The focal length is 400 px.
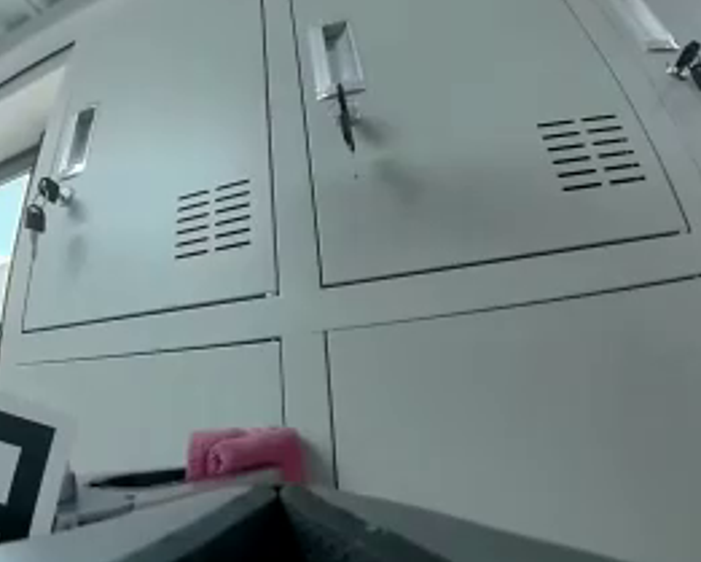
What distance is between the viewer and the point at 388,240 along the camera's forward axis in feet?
0.915

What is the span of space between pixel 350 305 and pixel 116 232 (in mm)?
221

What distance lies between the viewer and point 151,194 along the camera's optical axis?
0.327m

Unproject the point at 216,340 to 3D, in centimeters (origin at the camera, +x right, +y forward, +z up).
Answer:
(-9.3, 27.2, -4.2)

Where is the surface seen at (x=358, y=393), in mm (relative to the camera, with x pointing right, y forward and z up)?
(6, 246, -69)

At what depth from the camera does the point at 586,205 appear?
267 millimetres

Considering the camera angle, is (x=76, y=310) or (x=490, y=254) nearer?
(x=490, y=254)

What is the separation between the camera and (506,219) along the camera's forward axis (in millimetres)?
272

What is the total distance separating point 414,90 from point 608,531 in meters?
0.335

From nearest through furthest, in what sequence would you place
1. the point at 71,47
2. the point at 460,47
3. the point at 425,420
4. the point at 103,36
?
the point at 425,420 → the point at 460,47 → the point at 103,36 → the point at 71,47

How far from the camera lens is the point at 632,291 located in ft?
0.796

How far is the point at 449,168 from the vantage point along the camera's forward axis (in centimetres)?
29.2

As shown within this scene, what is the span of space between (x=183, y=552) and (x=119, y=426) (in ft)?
0.798

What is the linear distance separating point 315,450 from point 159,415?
11.6 centimetres

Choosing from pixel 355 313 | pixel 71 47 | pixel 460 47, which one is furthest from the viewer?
pixel 71 47

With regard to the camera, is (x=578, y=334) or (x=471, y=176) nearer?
(x=578, y=334)

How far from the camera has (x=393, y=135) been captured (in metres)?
0.308

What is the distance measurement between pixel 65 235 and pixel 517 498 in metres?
0.424

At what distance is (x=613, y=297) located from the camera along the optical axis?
24.3cm

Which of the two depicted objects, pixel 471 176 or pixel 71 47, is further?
pixel 71 47

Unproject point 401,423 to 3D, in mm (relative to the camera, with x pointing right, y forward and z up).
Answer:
(32, 237, -85)

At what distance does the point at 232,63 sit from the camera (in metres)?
0.369

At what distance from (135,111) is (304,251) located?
0.262 meters
